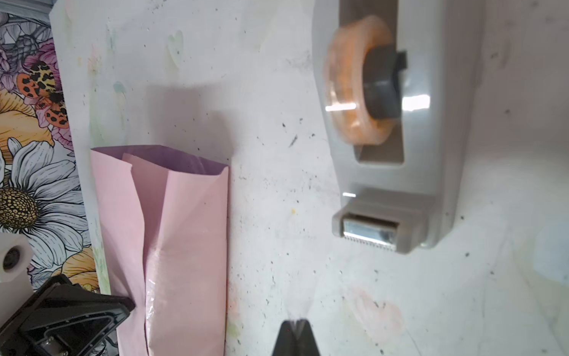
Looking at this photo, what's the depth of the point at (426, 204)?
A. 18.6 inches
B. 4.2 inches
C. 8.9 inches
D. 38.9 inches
B

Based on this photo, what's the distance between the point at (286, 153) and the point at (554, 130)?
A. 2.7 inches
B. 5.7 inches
B

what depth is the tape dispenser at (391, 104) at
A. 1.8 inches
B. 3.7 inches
B

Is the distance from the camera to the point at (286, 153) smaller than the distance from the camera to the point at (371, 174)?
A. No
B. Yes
A

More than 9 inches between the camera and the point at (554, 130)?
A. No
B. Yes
A

